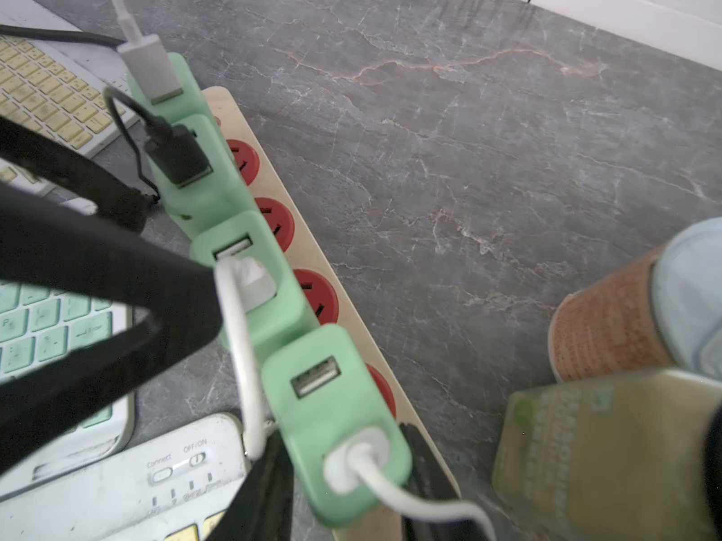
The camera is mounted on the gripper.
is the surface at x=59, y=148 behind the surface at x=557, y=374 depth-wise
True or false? false
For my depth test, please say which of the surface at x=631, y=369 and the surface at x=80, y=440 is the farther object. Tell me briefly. The surface at x=80, y=440 is more distant.
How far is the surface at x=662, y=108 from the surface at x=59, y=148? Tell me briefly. 0.336 metres
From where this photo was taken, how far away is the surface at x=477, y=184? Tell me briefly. It's about 0.197 metres away.
